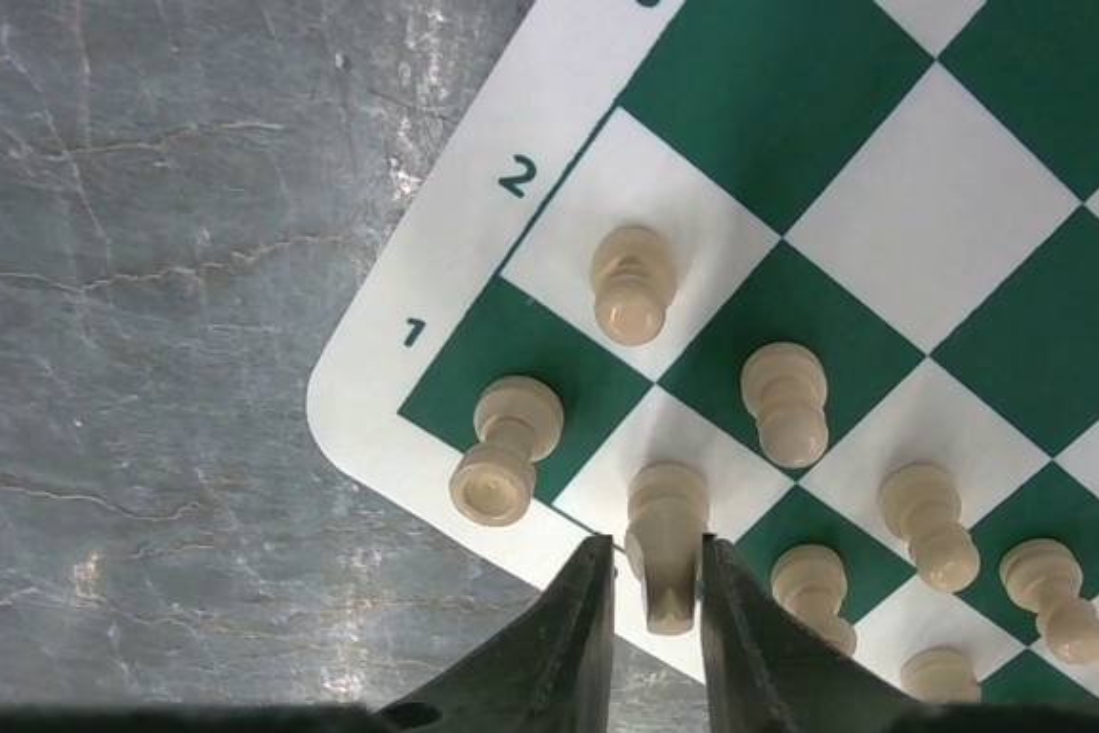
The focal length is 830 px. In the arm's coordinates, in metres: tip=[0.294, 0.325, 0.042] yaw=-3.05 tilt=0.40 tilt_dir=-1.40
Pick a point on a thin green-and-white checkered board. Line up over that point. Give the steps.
Thin green-and-white checkered board: at (1096, 218)
Going straight down, the gripper lands at: (656, 556)
Error right in the image ≈ 0.076 m
Error up in the image ≈ 0.055 m
Image right, in the arm's axes = (cos(yaw), sin(yaw)) = (cos(-3.05), sin(-3.05)) = (-0.996, -0.091)
Image up, in the arm's axes = (-sin(yaw), cos(yaw)) = (0.091, -0.996)
Move = error right × image right + error up × image up = 0.076 × (-0.996, -0.091) + 0.055 × (0.091, -0.996) = (-0.071, -0.062) m
Target = tip + move = (0.294, 0.325) + (-0.071, -0.062) = (0.223, 0.263) m
Length of the move = √((-0.071)² + (-0.062)²) = 0.094 m
Already lined up (within 0.02 m)? 0.094 ≥ 0.02, so no
